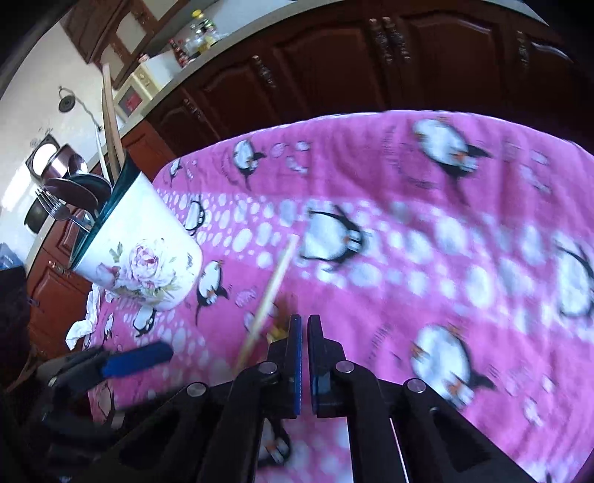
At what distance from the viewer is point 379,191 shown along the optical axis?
0.147 m

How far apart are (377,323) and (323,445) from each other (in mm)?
75

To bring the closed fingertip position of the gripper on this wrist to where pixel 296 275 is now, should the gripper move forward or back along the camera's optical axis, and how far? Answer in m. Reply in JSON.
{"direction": "forward", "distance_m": 0.031}

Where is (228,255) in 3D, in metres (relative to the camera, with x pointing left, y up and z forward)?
(0.065, 0.008, 0.202)

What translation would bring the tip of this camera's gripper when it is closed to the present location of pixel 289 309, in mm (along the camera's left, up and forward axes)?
(8, 7, 19)

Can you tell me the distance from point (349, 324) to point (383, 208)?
0.266 ft

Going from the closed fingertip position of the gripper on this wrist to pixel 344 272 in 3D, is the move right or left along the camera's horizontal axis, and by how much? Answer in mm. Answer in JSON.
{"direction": "right", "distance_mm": 28}

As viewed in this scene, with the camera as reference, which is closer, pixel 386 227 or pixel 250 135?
pixel 386 227

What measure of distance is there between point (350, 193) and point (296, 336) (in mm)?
111

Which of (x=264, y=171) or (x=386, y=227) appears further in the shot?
(x=264, y=171)

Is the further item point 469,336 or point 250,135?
point 250,135

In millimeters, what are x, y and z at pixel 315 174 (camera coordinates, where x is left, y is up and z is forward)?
(-13, 72, 175)

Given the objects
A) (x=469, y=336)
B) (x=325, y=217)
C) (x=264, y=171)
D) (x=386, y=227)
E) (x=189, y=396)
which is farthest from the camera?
(x=264, y=171)

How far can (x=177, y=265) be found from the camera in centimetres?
18.9

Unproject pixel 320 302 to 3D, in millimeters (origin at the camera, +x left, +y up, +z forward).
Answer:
(-13, -24, 141)

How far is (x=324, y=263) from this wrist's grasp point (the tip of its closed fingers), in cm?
4.8

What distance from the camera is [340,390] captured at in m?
0.072

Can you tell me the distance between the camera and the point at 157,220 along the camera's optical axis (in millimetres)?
166

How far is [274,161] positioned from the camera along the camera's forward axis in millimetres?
195

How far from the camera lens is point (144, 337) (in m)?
0.195

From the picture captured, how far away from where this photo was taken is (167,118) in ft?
2.681

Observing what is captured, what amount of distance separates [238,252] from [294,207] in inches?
2.48

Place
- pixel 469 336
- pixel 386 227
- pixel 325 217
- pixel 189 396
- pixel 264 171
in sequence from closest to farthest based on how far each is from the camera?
pixel 189 396 < pixel 469 336 < pixel 386 227 < pixel 325 217 < pixel 264 171

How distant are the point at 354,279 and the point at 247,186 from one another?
14.8 cm

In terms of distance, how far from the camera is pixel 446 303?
106 millimetres

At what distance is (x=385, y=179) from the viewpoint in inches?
5.60

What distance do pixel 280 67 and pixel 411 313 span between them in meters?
0.789
